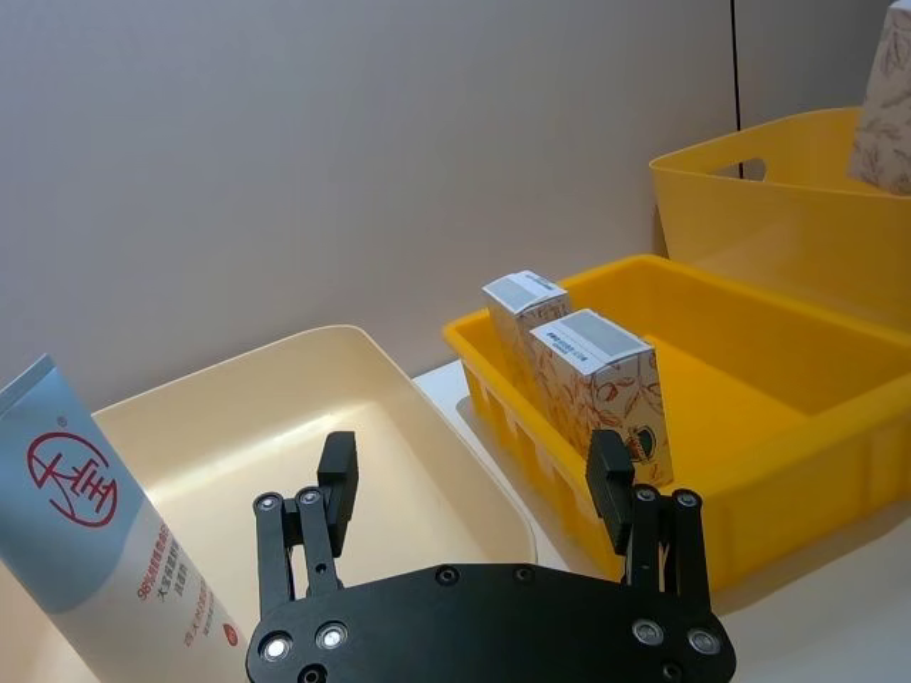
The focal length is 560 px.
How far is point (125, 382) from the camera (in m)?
0.44
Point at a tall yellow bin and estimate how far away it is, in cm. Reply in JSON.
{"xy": [807, 234], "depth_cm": 36.1}
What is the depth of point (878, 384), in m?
0.27
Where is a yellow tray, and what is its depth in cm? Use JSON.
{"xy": [789, 392], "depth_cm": 33.3}
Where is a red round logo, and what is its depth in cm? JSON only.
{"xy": [67, 468], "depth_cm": 19.4}
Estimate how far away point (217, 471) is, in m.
0.44
